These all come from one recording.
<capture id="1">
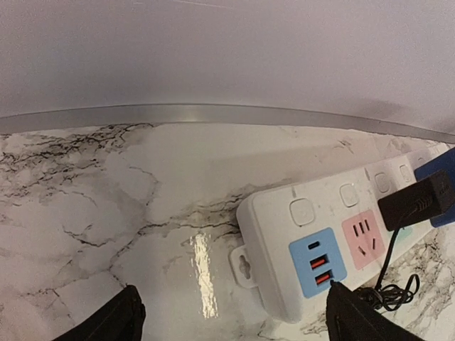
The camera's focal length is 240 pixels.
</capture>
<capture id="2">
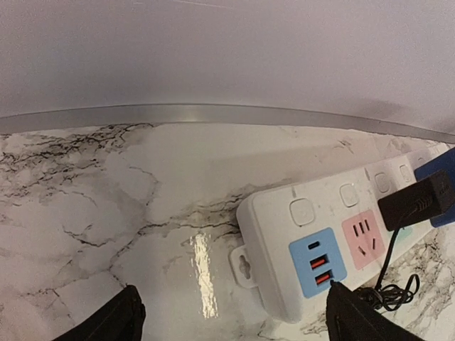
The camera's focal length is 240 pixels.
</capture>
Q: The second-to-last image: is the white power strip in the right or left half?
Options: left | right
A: right
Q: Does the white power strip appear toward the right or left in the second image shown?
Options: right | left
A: right
